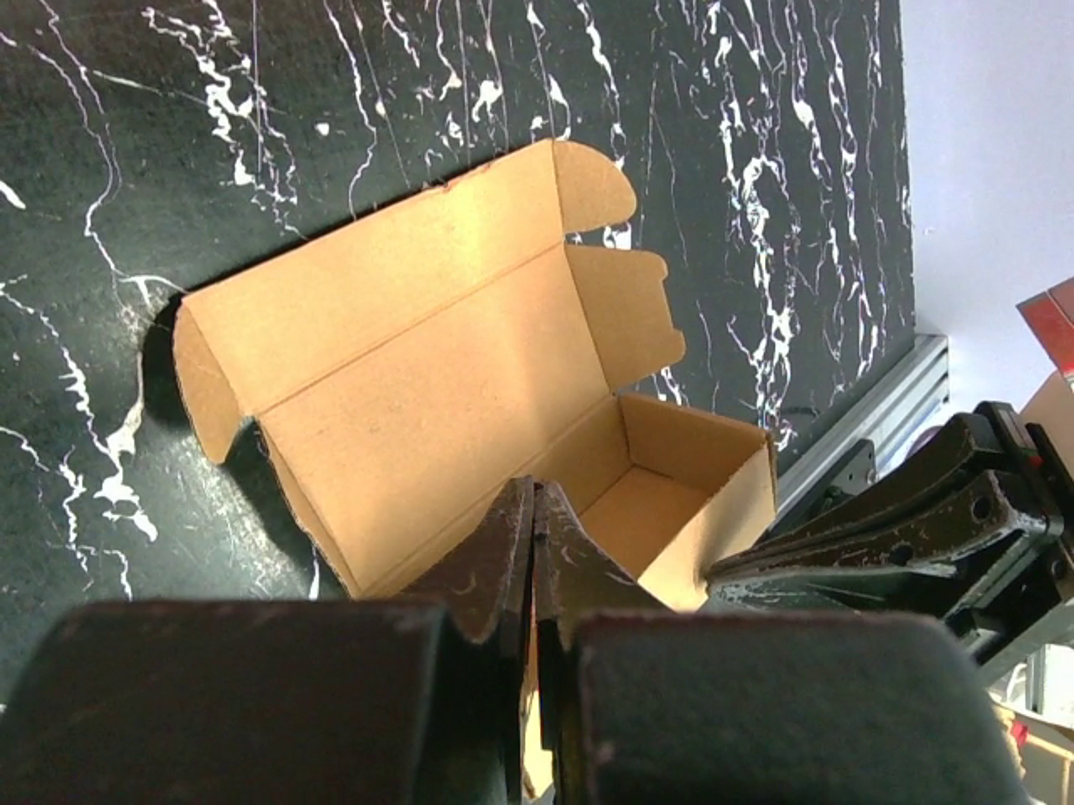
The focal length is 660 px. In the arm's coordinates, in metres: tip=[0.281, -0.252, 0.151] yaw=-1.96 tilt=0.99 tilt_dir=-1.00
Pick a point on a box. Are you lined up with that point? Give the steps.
Box: at (433, 353)
Spot straight below the gripper: (295, 425)
Gap right in the image ≈ 0.062 m
Gap up in the image ≈ 0.028 m
Image right, in the arm's axes = (cos(yaw), sin(yaw)) = (cos(-1.96), sin(-1.96)) = (-0.379, -0.925)
Image up, in the arm's axes = (-sin(yaw), cos(yaw)) = (0.925, -0.379)
Move = gap right × image right + gap up × image up = 0.062 × (-0.379, -0.925) + 0.028 × (0.925, -0.379) = (0.002, -0.068) m
Goal = tip + move = (0.281, -0.252) + (0.002, -0.068) = (0.283, -0.320) m
Length of the move = √(0.002² + (-0.068)²) = 0.068 m
Lined up (within 0.02 m)? 0.068 ≥ 0.02, so no
